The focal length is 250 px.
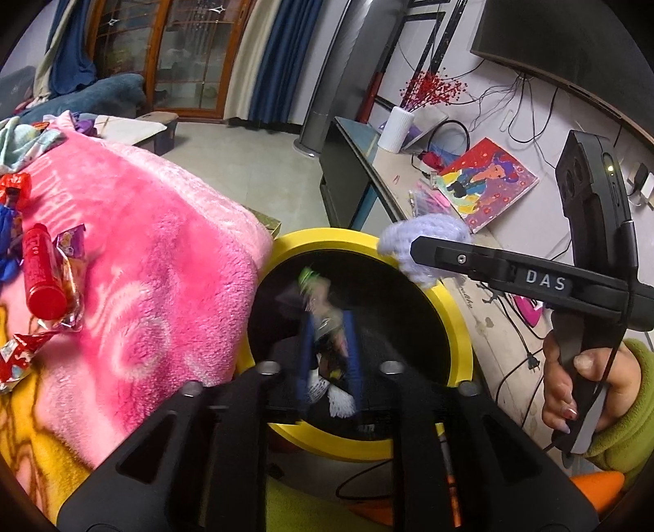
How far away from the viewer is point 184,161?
1.247m

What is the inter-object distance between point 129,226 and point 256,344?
6.16 inches

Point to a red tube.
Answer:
(41,270)

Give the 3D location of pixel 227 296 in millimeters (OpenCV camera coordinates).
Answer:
(-67, 24, 161)

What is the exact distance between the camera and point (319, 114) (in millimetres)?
1559

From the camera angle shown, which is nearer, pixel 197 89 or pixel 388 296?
pixel 388 296

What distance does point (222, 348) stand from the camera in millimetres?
142

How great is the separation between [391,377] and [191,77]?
2567 millimetres

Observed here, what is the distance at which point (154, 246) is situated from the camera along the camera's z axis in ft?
0.486

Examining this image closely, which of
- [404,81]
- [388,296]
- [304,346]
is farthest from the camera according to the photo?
[404,81]

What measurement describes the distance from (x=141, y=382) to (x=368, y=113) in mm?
1978

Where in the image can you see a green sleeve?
[628, 423]

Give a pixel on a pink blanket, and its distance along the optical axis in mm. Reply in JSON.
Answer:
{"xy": [164, 254], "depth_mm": 151}

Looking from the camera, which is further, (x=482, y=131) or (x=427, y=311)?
(x=482, y=131)

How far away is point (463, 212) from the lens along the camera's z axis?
0.709 meters

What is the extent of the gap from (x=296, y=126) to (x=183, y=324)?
216.3 centimetres

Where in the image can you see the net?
[425,229]

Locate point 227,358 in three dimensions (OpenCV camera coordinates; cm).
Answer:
(-6.4, 6.3, 14.4)

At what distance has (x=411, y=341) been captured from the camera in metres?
0.329

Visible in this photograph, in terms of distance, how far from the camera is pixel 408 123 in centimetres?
87.1

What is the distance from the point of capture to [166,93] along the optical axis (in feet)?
5.272
